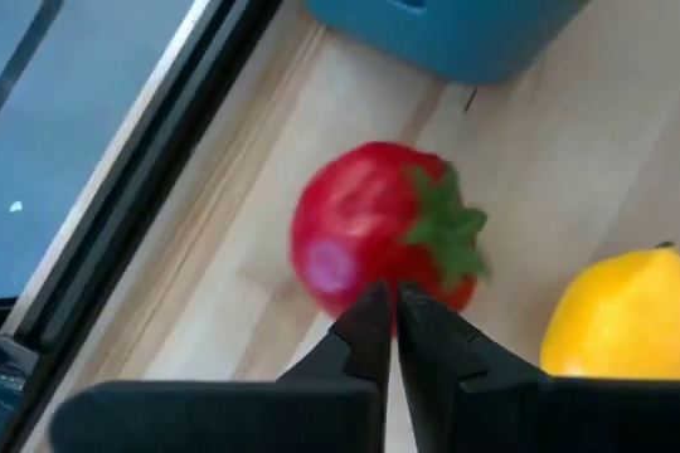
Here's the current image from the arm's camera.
shift to point the fingers at the dark blue-grey basket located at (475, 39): 28 mm right / 69 mm up
fingertip plane to the dark blue-grey basket: 52 mm
EE-frame delta to the tomato located at (385, 227): 2 mm left / 16 mm up / 14 mm forward
